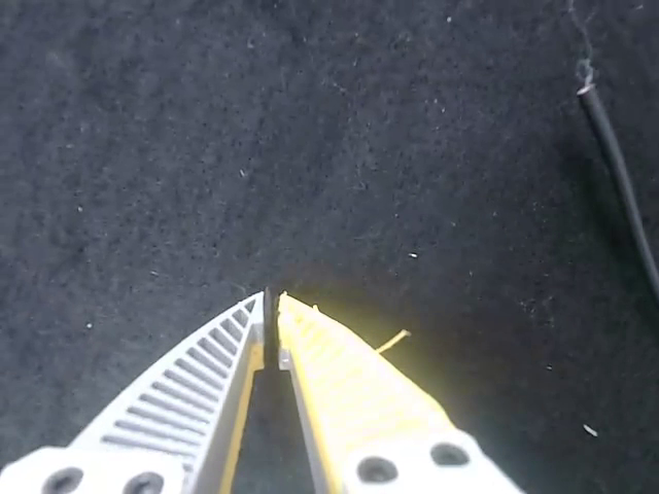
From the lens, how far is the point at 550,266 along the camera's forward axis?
12.7 centimetres

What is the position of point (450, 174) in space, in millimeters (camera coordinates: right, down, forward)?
(36, -18, 126)

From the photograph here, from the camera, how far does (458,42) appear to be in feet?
0.409

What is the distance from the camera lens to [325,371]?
9.7cm

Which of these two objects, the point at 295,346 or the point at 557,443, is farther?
the point at 557,443

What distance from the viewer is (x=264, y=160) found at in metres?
0.126

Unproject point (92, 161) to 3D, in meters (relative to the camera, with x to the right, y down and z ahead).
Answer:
(-0.061, -0.021, 0.127)

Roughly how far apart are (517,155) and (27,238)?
13.4cm

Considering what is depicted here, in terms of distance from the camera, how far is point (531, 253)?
0.127 m

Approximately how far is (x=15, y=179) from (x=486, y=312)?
0.132m

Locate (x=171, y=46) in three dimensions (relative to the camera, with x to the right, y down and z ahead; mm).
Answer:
(-39, -52, 125)

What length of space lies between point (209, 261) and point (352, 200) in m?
0.042

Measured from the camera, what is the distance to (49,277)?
0.421 ft

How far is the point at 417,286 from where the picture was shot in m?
0.127

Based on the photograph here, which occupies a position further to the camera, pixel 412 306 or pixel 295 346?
pixel 412 306

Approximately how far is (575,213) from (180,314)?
0.110 meters

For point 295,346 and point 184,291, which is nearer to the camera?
point 295,346

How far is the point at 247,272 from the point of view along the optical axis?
12.8 centimetres

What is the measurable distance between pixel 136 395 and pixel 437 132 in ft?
0.313

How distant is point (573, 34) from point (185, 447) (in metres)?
0.134

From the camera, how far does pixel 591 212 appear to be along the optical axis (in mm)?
126
